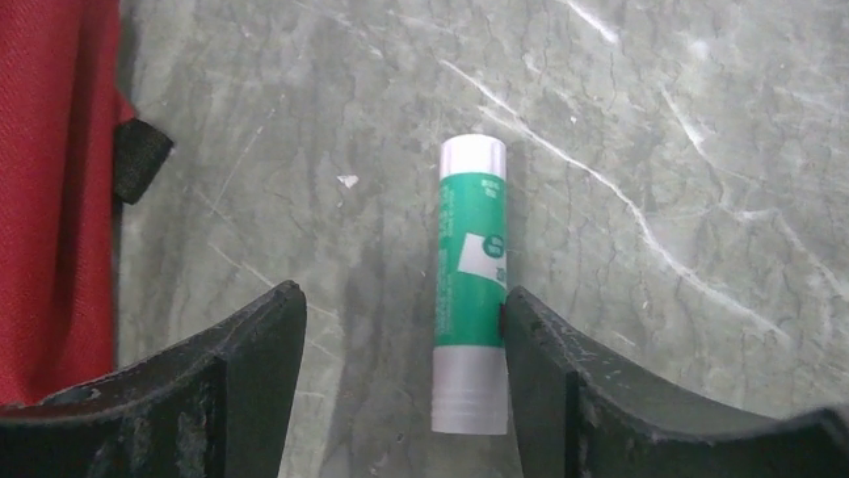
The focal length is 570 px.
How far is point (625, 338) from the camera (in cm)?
15.8
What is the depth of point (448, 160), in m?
0.164
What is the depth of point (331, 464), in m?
0.157
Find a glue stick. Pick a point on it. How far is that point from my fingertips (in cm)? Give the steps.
Where the fingertips would meet: at (402, 297), depth ≈ 14.9 cm
Glue stick: at (471, 280), depth ≈ 14.8 cm
Ahead = object depth − fingertip depth = 14.8 − 14.9 = -0.1 cm
Right of the fingertips ≈ 1.8 cm
Down from the fingertips ≈ -0.4 cm
Distance = √(ahead² + right² + down²) = √((-0.1)² + 1.8² + (-0.4)²) = 1.8 cm
